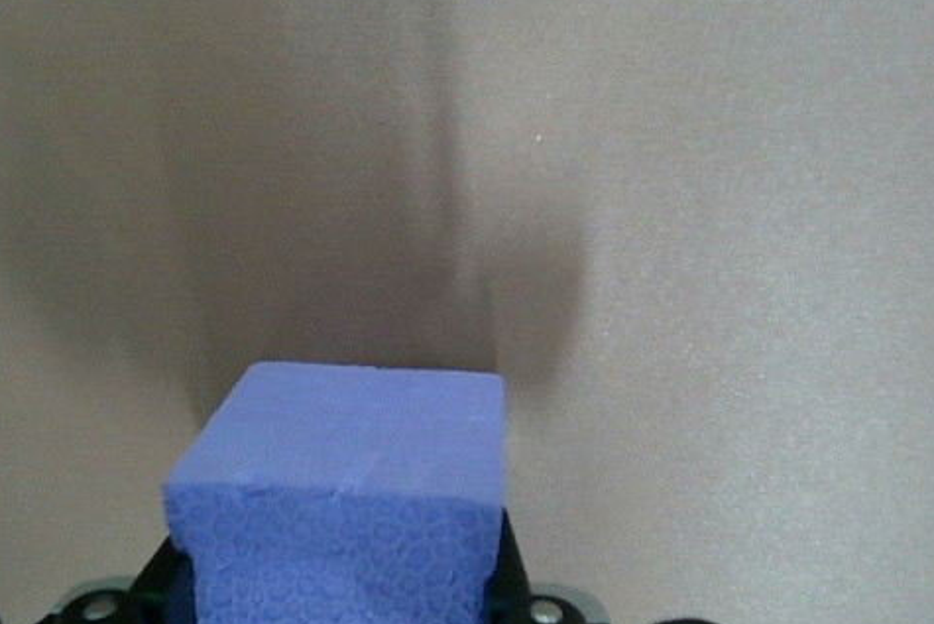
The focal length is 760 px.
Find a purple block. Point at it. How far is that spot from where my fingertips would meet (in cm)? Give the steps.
Where the fingertips would meet: at (347, 568), depth: about 16.4 cm
Purple block: at (335, 502), depth: about 12.3 cm
Ahead = object depth - fingertip depth = 12.3 - 16.4 = -4.1 cm
Right of the fingertips: about 0.1 cm
Down from the fingertips: about -2.6 cm
Straight-line distance = sqrt(ahead^2 + right^2 + down^2) = sqrt((-4.1)^2 + 0.1^2 + (-2.6)^2) = 4.9 cm
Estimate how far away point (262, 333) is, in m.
0.189
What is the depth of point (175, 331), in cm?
19.3
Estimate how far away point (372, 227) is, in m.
0.177
